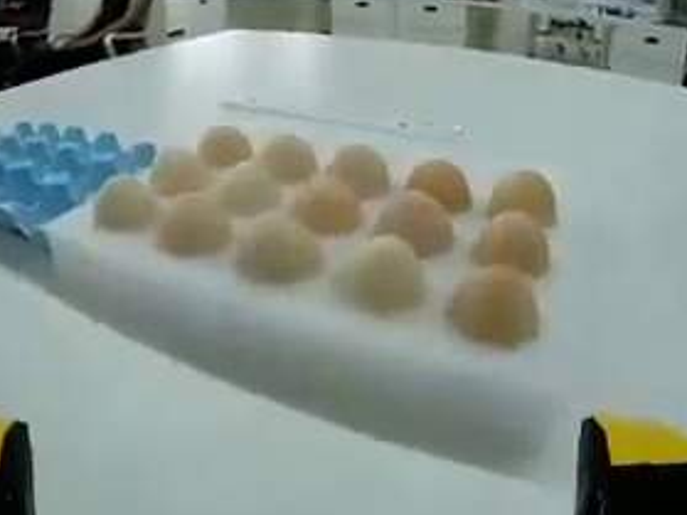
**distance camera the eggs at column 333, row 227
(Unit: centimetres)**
Somewhere near 28.5 cm.

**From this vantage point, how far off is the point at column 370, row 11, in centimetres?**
Estimated at 272.3 cm.

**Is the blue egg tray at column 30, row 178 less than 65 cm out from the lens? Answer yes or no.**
Yes

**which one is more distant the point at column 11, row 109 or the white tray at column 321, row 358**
My answer is the point at column 11, row 109.

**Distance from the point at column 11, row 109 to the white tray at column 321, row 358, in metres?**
About 0.674 m apart.

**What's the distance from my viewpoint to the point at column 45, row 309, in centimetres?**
It's 26.2 cm away.

